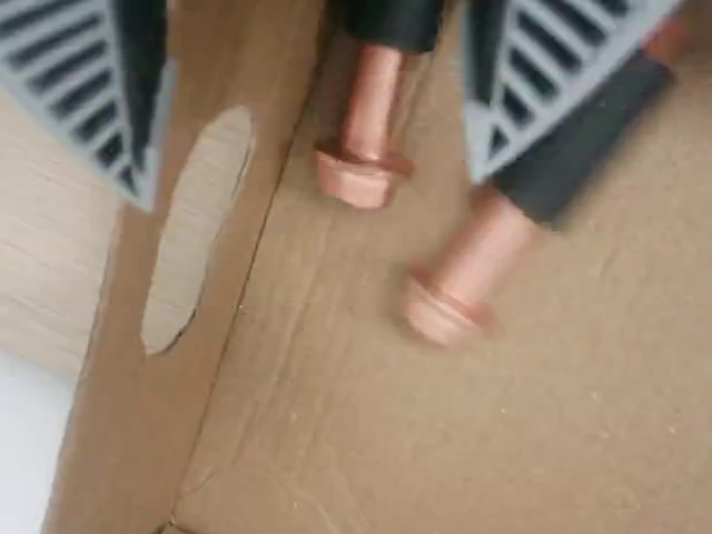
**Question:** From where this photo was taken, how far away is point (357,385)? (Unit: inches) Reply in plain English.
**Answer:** Depth: 6.4 inches.

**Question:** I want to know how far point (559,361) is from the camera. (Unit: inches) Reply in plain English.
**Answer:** It's about 5.9 inches away.

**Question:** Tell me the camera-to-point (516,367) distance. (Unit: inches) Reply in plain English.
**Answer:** Roughly 6.0 inches.

